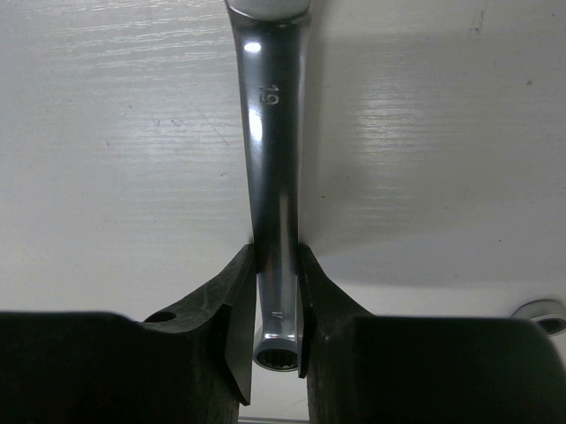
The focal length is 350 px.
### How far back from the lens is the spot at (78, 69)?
4.0 inches

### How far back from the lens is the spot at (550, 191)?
4.8 inches

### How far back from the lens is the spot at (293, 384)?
9.4 inches

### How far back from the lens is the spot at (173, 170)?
4.9 inches

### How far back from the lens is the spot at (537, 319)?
6.2 inches

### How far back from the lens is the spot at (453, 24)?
3.5 inches

